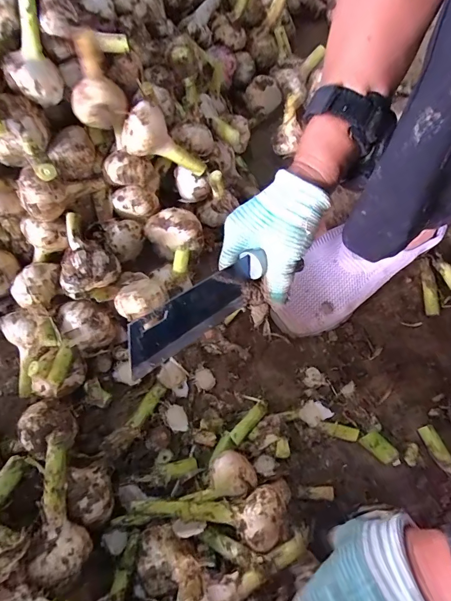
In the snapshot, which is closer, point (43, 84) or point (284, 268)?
point (284, 268)

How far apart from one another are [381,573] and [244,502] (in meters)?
0.117

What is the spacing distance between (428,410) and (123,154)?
1.395 feet

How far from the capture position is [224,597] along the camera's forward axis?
0.948ft

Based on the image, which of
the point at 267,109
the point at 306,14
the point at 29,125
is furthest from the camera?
the point at 306,14

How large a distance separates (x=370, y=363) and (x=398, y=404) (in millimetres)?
52

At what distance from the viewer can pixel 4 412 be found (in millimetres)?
382

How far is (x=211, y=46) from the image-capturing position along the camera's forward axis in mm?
506

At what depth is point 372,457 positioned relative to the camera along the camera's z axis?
14.71 inches

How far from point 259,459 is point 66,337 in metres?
0.228

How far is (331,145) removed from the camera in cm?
27.9

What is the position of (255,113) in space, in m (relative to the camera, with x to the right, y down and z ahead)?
(0.042, -0.260, 0.508)

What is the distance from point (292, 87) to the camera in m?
0.500

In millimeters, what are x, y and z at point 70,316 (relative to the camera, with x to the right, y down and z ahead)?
(-153, 16, 362)

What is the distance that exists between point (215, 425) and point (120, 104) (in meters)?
0.327

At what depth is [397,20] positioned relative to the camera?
25.2 cm

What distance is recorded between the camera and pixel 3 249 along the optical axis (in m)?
0.422

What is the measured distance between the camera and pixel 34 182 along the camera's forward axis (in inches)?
13.52

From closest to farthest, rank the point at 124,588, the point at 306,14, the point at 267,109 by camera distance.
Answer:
1. the point at 124,588
2. the point at 267,109
3. the point at 306,14

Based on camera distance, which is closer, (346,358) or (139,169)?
(139,169)

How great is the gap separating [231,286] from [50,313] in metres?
0.189

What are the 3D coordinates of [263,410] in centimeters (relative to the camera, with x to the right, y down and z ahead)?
(3.9, 11.3, 37.4)

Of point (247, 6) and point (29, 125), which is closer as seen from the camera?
point (29, 125)
